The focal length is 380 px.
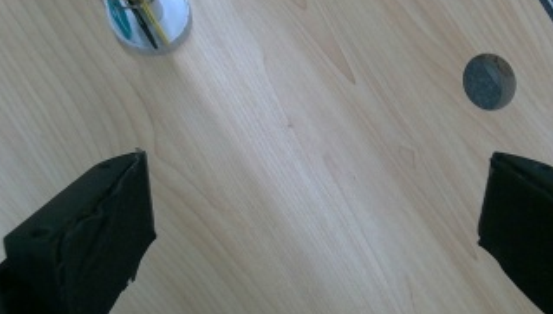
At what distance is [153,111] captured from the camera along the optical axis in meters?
0.281

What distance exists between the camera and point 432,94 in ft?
1.020

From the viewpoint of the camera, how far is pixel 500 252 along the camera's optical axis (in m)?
0.088

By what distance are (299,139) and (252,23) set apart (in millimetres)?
99

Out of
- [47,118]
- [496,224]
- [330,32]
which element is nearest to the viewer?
[496,224]

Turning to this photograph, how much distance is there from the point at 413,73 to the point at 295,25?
10.6cm

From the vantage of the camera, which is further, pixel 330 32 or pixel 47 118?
pixel 330 32

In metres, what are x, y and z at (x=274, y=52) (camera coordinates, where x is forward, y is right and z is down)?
(0.295, -0.001, -0.082)

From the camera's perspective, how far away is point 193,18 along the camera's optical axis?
0.288m

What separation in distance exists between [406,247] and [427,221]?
2.7 cm

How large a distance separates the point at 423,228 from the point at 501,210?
23.3 centimetres

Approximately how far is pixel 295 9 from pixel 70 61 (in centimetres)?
17.5

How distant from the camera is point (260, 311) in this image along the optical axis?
11.25 inches

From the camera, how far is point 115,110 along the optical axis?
0.278m

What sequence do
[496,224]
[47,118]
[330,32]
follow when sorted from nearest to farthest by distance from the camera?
[496,224] < [47,118] < [330,32]

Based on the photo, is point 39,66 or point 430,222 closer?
point 39,66

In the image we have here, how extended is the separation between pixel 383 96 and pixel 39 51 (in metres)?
0.264

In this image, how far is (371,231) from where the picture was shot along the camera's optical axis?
29.8 centimetres

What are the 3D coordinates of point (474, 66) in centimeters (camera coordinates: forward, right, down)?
(31.7, 17.0, -7.8)

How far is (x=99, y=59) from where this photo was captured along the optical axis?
0.277 m

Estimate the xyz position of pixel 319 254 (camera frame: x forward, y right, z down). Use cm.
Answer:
(29.3, 3.4, 7.5)

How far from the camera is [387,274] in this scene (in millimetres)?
299
